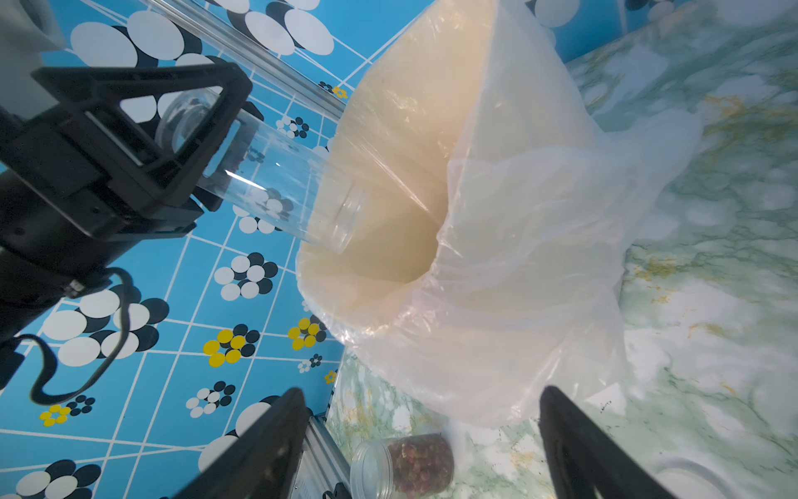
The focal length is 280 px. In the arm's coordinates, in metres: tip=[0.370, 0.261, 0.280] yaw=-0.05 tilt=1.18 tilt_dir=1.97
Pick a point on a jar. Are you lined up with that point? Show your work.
Jar: at (400, 468)
Spot straight below the gripper: (512, 407)
Gap right in the picture: about -0.232 m
Gap up in the picture: about -0.055 m
Picture right, in the arm's axes = (cos(yaw), sin(yaw)) = (cos(-0.05), sin(-0.05)) = (0.999, -0.050)
Picture up, in the arm's axes = (-sin(yaw), cos(yaw)) = (0.050, 0.999)
Move = gap right * picture right + gap up * picture up = -0.232 * (0.999, -0.050) + (-0.055) * (0.050, 0.999) = (-0.235, -0.043) m
Goal = tip + move = (0.370, 0.261) + (-0.235, -0.043) = (0.135, 0.218) m
Length of the move = sqrt((-0.235)^2 + (-0.043)^2) = 0.239 m
Lined up (within 0.02 m)? 0.239 >= 0.02, so no
